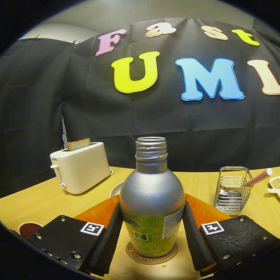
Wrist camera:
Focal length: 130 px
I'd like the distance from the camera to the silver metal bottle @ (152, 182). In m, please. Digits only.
0.097

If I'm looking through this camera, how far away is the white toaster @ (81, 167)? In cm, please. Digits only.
38.7

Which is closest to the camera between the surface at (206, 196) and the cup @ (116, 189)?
surface at (206, 196)

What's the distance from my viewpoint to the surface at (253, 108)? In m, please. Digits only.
0.434

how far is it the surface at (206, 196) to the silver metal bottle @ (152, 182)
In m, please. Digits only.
0.256

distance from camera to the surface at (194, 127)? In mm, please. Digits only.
577

